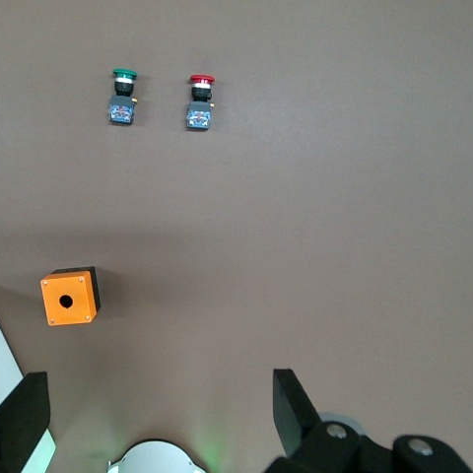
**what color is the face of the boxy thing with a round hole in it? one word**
Orange

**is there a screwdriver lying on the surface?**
No, there's no screwdriver in view.

**camera to the orange box seen at (x=71, y=295) distance pls
(in mm)**
603 millimeters

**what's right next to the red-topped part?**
the green-topped part

**What distance separates the orange box seen at (x=71, y=295) from the green-capped switch seen at (x=124, y=96)? (in mm)**
323 millimeters

**Tell me the distance between the camera and the green-capped switch seen at (x=124, y=96). (in mm)**
589 millimeters

**Measure the width of the orange box seen at (x=71, y=295) from the image. (in mm)**
83 millimeters

